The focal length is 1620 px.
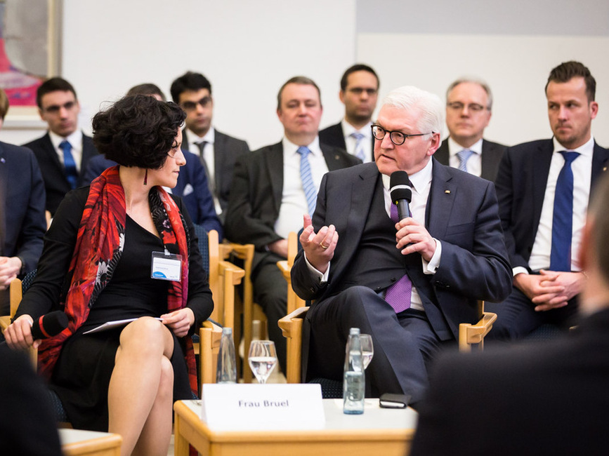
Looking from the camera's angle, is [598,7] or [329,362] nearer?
[329,362]

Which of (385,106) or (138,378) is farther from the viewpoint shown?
(385,106)

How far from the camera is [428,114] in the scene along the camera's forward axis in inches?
254

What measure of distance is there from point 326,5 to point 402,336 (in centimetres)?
683

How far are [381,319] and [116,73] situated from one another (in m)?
6.60

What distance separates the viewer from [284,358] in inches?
326

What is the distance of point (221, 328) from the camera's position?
236 inches

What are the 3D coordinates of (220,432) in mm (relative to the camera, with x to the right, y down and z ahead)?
(-208, 505, 3995)

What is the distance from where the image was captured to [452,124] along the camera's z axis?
9.58 meters

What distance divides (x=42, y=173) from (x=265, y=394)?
591 cm

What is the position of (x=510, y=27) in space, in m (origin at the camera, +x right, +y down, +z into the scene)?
(1.71, -1.67, 13.49)

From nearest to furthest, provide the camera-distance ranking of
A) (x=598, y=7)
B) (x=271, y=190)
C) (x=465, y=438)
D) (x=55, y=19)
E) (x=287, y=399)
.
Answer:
(x=465, y=438)
(x=287, y=399)
(x=271, y=190)
(x=55, y=19)
(x=598, y=7)

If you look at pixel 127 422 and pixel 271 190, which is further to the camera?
pixel 271 190

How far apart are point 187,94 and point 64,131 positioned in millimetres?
837

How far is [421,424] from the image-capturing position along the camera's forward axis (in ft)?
6.88

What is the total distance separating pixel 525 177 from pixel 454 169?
1.44 meters

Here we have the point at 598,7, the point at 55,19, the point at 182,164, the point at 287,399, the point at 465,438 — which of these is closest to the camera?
the point at 465,438

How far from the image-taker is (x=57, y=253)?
5.80 m

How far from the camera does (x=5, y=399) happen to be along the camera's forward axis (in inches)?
85.6

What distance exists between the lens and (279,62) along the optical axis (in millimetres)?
12009

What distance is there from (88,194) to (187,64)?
19.6ft

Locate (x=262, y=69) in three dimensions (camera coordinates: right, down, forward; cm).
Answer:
(-31, -118, 1200)

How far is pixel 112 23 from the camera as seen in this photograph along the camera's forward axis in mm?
11731
